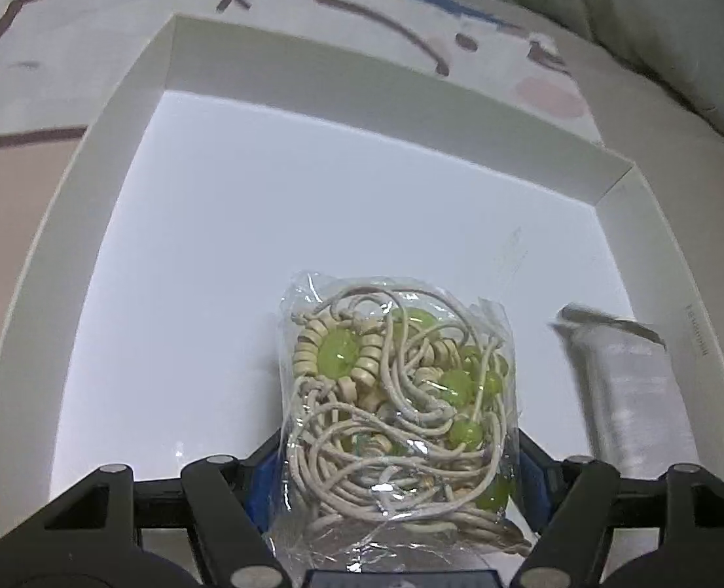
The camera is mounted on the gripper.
Input: The point at (654,168): how much farther than the point at (218,336)? No need to be exact. Reply in plain English.
Output: About 291 mm.
Input: The white box seen at (75,252): how much farther than the point at (406,429)? No need to be exact. Reply in plain English.
Output: About 31 mm.
Input: The point at (249,321): how much farther than the point at (312,365)? No need to be exact. Reply in plain English.
Output: About 53 mm.
Input: The point at (244,360): how much farther than the point at (50,300)? No need to be exact. Reply in plain English.
Output: About 44 mm.
